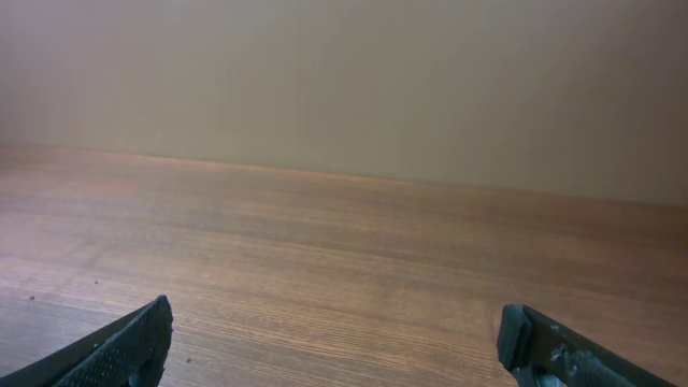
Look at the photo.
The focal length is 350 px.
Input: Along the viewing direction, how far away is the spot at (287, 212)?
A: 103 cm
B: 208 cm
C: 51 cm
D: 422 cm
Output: C
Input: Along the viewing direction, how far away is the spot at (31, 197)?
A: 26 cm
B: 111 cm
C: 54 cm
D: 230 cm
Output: C
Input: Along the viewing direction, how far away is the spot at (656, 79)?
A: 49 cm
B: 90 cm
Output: A
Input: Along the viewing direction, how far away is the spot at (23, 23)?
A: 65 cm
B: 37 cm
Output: A
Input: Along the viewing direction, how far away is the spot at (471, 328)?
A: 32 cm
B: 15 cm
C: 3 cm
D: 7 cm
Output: A
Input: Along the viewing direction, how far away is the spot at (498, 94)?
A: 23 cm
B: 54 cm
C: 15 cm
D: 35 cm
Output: B
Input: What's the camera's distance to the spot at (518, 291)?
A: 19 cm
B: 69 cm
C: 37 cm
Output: C
